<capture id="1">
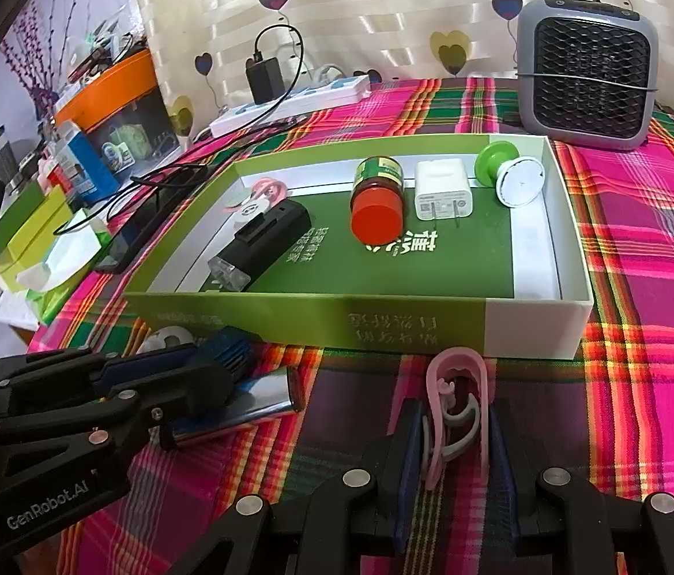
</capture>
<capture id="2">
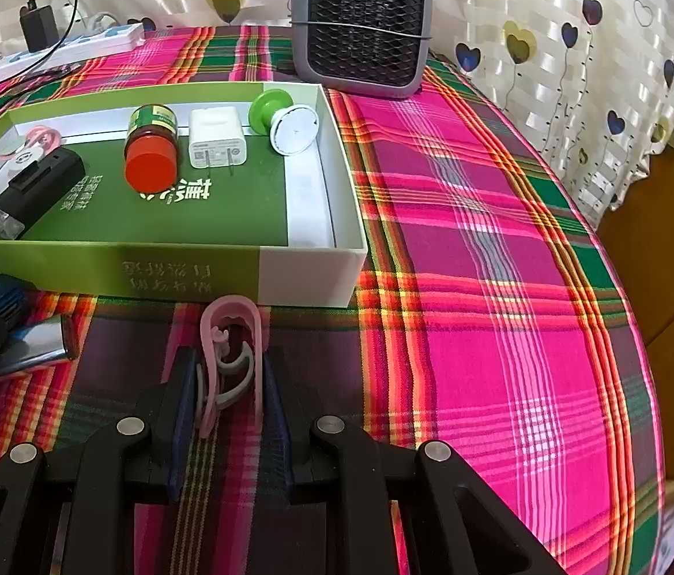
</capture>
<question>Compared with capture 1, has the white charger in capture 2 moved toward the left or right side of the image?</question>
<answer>left</answer>
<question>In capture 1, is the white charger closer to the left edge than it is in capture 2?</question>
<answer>no</answer>
